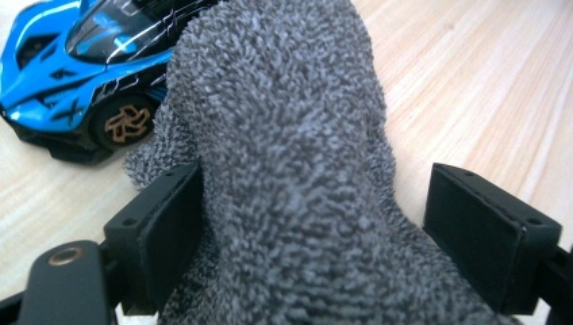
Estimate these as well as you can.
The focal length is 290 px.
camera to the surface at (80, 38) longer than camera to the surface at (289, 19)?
yep
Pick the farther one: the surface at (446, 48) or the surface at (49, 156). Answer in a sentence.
In this photo, of the surface at (446, 48) and the surface at (49, 156), the more distant one is the surface at (446, 48).
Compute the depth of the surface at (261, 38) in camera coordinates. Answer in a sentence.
From the viewpoint of this photo, the surface at (261, 38) is 6.5 centimeters away.
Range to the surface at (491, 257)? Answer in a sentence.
The surface at (491, 257) has a depth from the camera of 6.7 centimeters.
